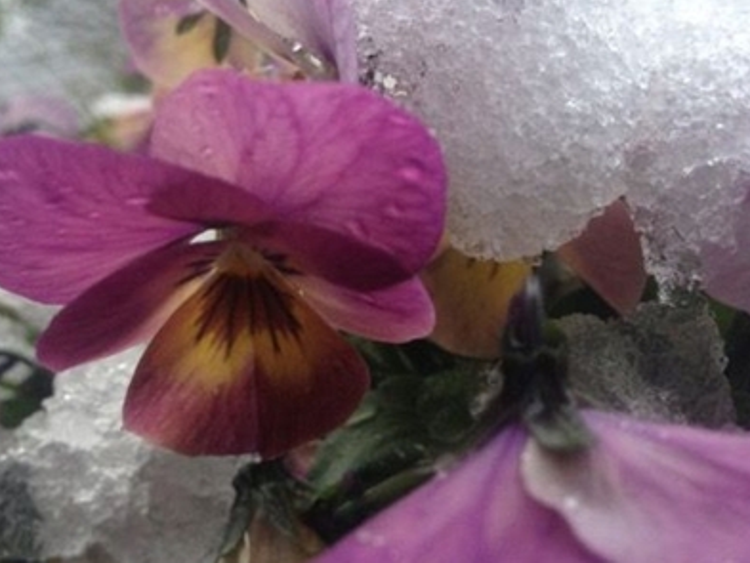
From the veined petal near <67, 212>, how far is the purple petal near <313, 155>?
Looks like 2.1 cm.
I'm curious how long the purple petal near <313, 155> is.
I'd guess 2.2 cm.
